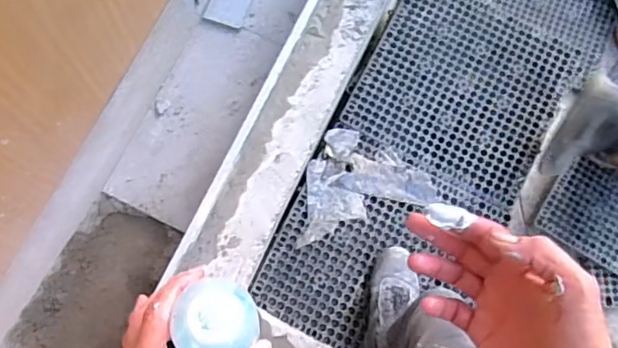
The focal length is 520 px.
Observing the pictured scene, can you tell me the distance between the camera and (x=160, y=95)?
1.458 meters

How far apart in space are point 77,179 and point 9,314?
0.368 metres

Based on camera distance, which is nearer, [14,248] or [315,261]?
[14,248]

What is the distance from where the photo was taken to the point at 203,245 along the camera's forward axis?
3.380 ft

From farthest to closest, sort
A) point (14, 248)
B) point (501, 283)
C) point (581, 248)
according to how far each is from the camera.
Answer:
point (581, 248), point (14, 248), point (501, 283)

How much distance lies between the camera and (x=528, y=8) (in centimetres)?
195.2

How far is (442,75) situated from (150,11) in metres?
0.817

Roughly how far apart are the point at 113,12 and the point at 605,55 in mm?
1654

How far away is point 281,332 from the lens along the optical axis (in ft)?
3.259

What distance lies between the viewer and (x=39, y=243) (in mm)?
1164

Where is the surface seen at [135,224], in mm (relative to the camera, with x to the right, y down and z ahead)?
(-482, 141, 1377)

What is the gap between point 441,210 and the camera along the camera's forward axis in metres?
0.436

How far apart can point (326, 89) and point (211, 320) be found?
0.829m

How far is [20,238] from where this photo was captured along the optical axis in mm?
1055

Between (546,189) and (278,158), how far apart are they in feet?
3.258

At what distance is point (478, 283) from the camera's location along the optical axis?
446mm

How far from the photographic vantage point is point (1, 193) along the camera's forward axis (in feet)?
2.975

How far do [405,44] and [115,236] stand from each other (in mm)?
967

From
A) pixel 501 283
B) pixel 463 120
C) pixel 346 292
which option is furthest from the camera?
pixel 463 120

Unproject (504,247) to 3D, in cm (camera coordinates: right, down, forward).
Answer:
(13.7, 5.3, 38.5)

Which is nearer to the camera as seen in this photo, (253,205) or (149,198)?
(253,205)

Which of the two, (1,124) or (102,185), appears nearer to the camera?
(1,124)

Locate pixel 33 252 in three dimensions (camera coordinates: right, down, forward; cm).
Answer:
(-65.5, 18.5, 115.0)
